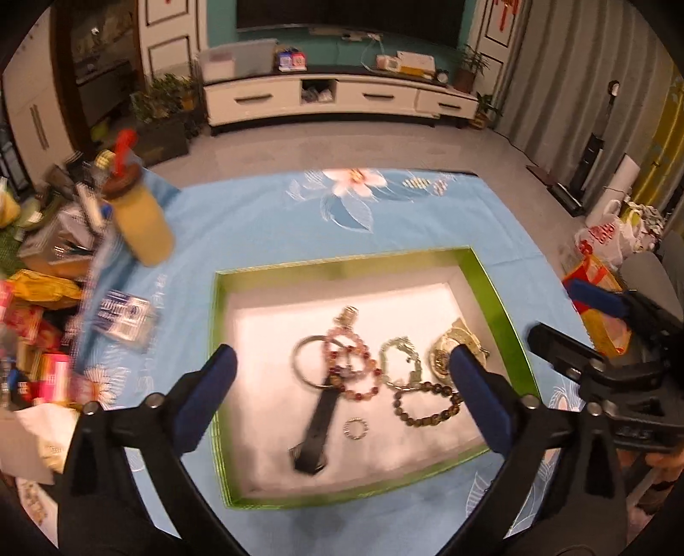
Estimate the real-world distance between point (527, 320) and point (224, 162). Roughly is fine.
About 149 cm, straight-line.
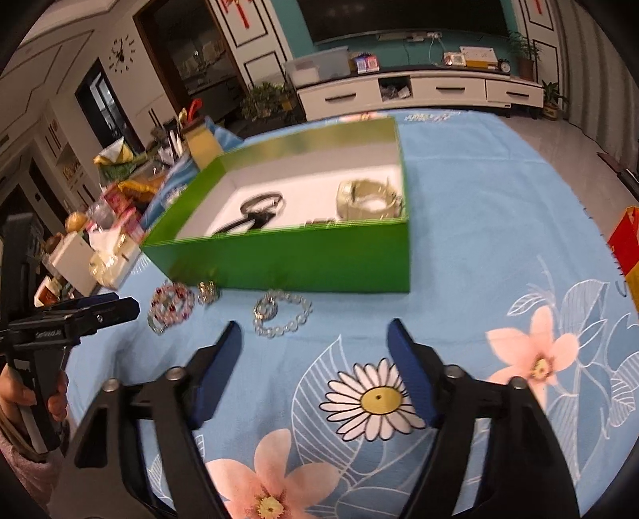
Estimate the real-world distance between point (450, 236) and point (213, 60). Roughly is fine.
About 440 cm, straight-line.
